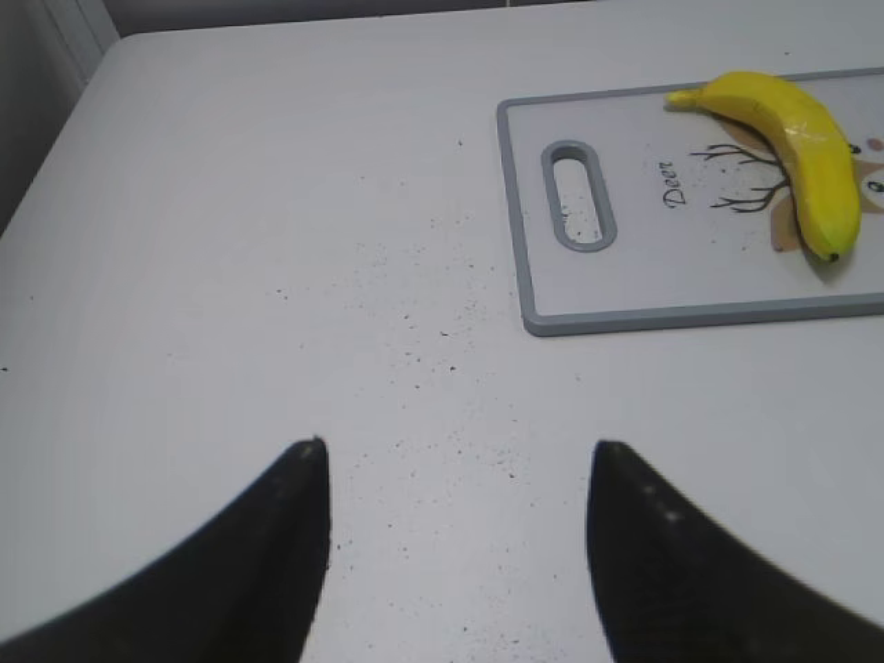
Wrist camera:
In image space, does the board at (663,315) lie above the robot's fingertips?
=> yes
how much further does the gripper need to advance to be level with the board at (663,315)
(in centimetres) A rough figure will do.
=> 26 cm
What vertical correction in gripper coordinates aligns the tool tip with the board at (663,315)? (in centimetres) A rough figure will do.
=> 7 cm down
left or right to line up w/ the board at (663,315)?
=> right
